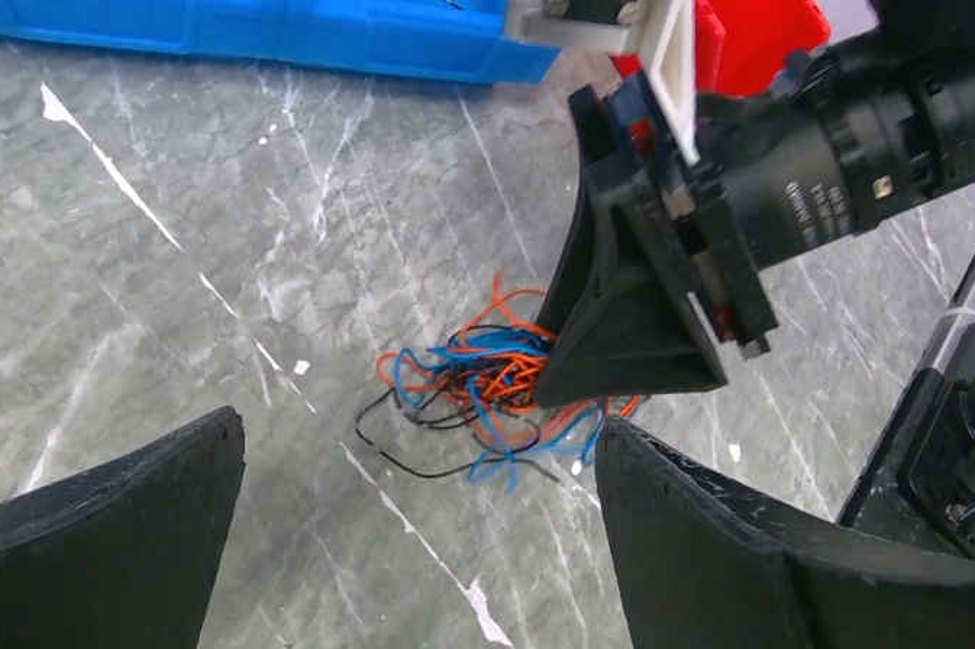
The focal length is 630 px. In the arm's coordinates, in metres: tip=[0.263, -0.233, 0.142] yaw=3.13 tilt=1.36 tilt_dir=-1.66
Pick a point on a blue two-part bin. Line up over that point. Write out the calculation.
Blue two-part bin: at (430, 39)
Spot straight below the gripper: (320, 521)
Gap right in the picture: about 0.022 m
Gap up in the picture: about 0.234 m
Picture right, in the arm's axes = (cos(yaw), sin(yaw)) = (cos(3.13), sin(3.13)) = (-1.000, 0.012)
Picture up, in the arm's axes = (-sin(yaw), cos(yaw)) = (-0.012, -1.000)
Move = gap right * picture right + gap up * picture up = 0.022 * (-1.000, 0.012) + 0.234 * (-0.012, -1.000) = (-0.025, -0.234) m
New position = tip + move = (0.263, -0.233) + (-0.025, -0.234) = (0.238, -0.467) m
Distance to move = sqrt((-0.025)^2 + (-0.234)^2) = 0.235 m
Already lined up (within 0.02 m)? 0.235 >= 0.02, so no
